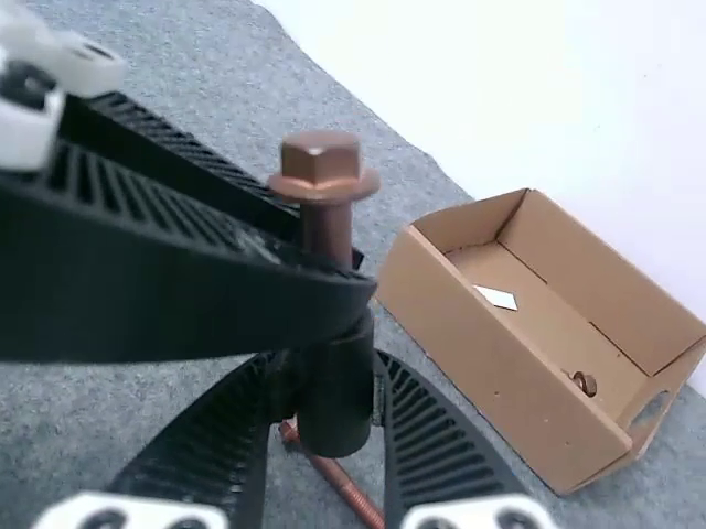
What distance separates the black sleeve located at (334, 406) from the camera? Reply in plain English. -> The camera is 0.114 m from the black sleeve located at (334, 406).
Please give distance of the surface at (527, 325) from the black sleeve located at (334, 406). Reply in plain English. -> I get 0.341 m.
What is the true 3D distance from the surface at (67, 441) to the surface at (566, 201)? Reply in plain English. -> Best guess: 0.453 m.
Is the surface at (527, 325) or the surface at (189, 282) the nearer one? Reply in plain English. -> Closer: the surface at (189, 282)
